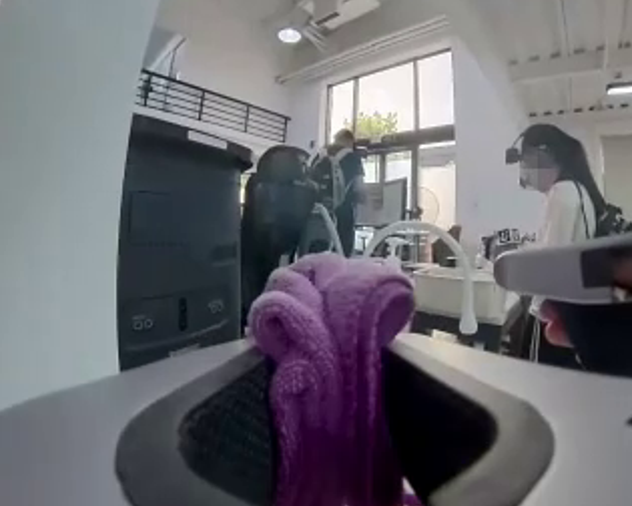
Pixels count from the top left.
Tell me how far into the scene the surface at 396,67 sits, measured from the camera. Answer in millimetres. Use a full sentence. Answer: The depth of the surface at 396,67 is 5112 millimetres.
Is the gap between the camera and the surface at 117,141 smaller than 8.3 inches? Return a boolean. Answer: False
